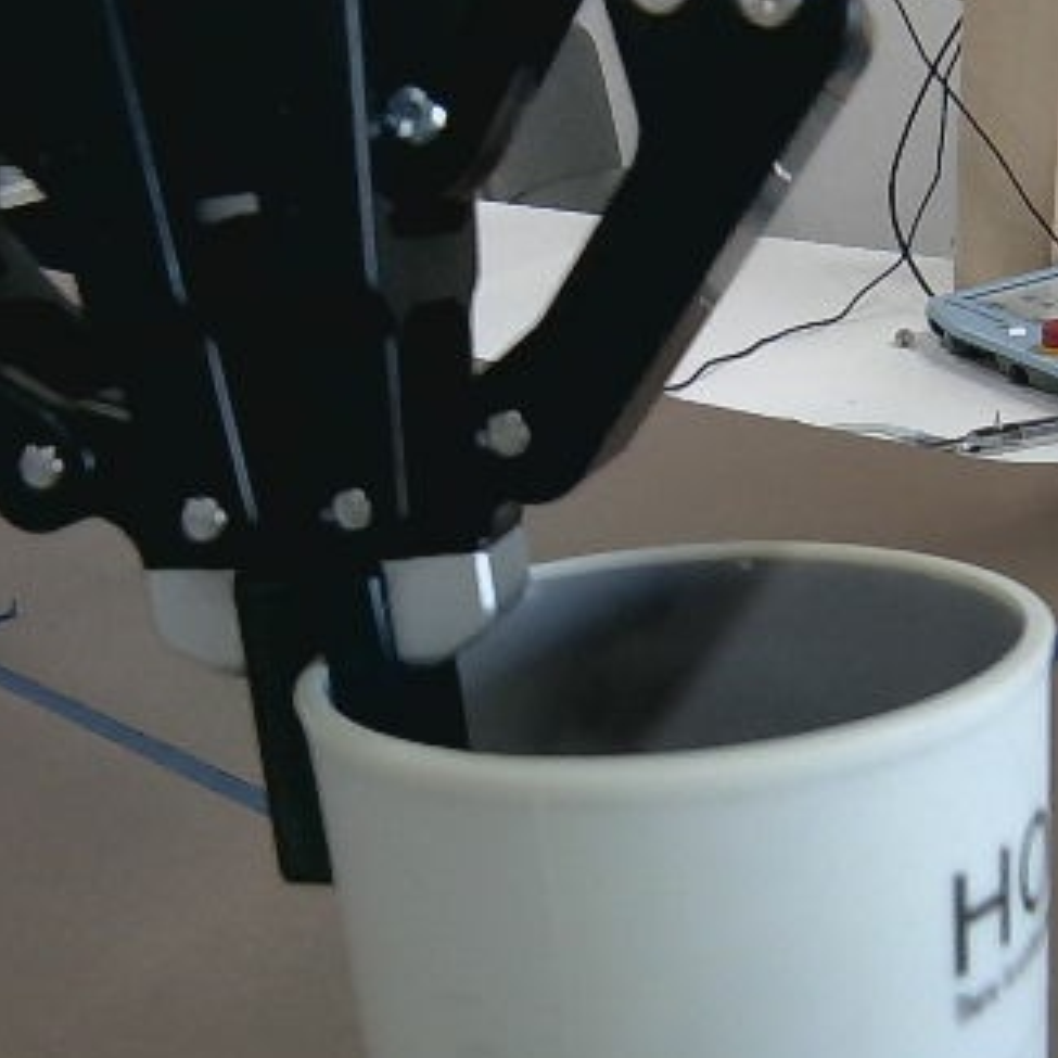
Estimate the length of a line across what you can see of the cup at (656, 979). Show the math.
Real size ≈ 8.2 cm
Opposite edges: (356, 979), (1046, 979)
Size in the image = 1046 - 356 = 690 px
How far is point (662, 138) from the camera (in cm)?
15.6
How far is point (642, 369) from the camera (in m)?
0.166
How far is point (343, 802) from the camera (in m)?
0.172
